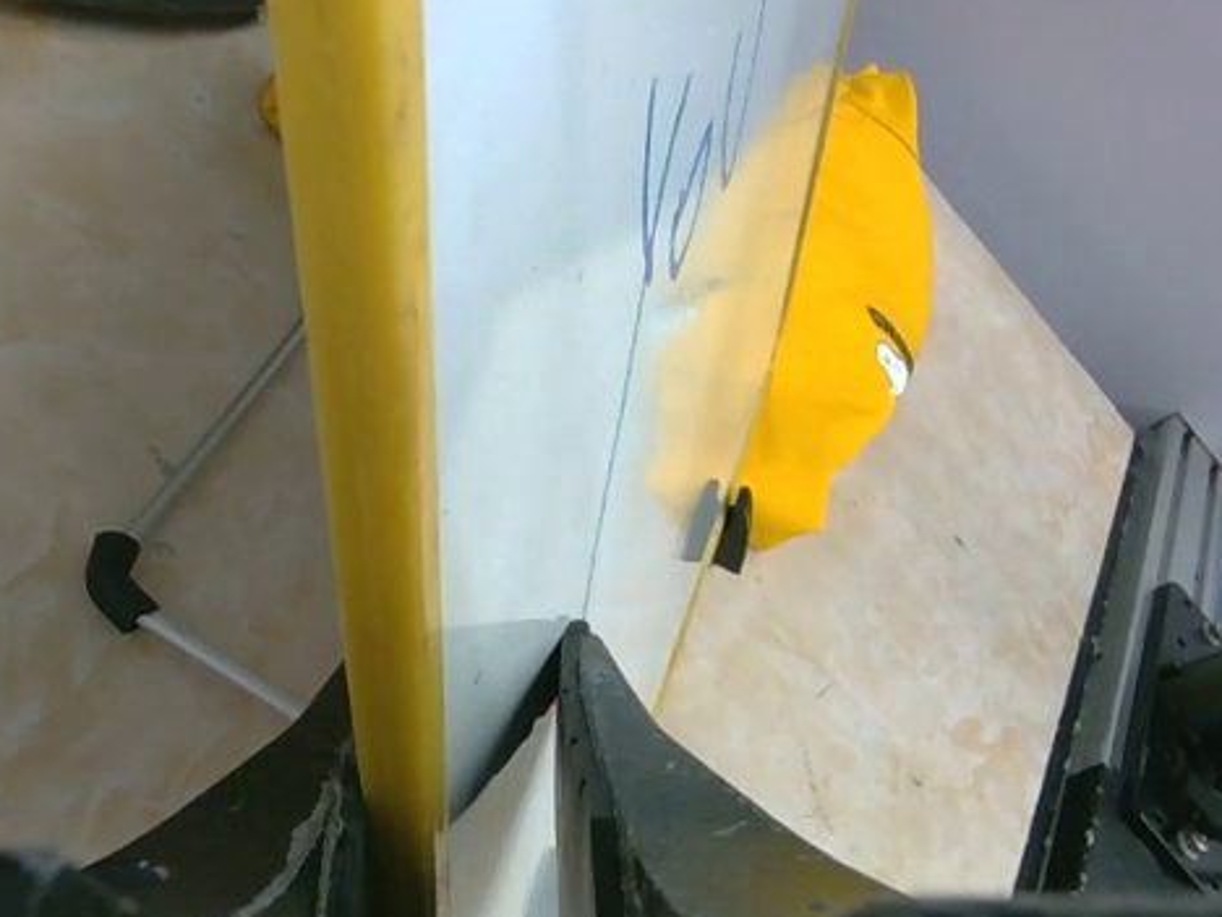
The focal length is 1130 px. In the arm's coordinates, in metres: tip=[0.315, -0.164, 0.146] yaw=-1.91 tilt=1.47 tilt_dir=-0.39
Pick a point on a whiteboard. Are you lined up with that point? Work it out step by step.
Whiteboard: pixel (630, 9)
Going straight down, the gripper lands at: (476, 664)
Offset right in the picture ≈ -0.026 m (as if seen from straight overhead; perspective puts the point's pixel right of the landing spot)
Offset up in the picture ≈ 0.030 m
Picture right, in the arm's axes = (cos(yaw), sin(yaw)) = (cos(-1.91), sin(-1.91)) = (-0.333, -0.943)
Picture up, in the arm's axes = (-sin(yaw), cos(yaw)) = (0.943, -0.333)
Move = offset right × picture right + offset up × picture up = -0.026 × (-0.333, -0.943) + 0.030 × (0.943, -0.333) = (0.037, 0.015) m
Target = tip + move = (0.315, -0.164) + (0.037, 0.015) = (0.352, -0.149) m
Distance to move = √(0.037² + 0.015²) = 0.040 m
Lined up (within 0.02 m)? 0.040 ≥ 0.02, so no
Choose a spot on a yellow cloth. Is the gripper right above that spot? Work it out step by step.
Yellow cloth: pixel (860, 301)
Going straight down, the gripper lands at: (476, 664)
Offset right in the picture ≈ 0.250 m
Offset up in the picture ≈ 0.282 m
Picture right, in the arm's axes = (cos(yaw), sin(yaw)) = (cos(-1.91), sin(-1.91)) = (-0.333, -0.943)
Picture up, in the arm's axes = (-sin(yaw), cos(yaw)) = (0.943, -0.333)
Move = offset right × picture right + offset up × picture up = 0.250 × (-0.333, -0.943) + 0.282 × (0.943, -0.333) = (0.183, -0.330) m
Target = tip + move = (0.315, -0.164) + (0.183, -0.330) = (0.498, -0.494) m
Distance to move = √(0.183² + (-0.330)²) = 0.377 m
Lined up (within 0.02 m)? 0.377 ≥ 0.02, so no
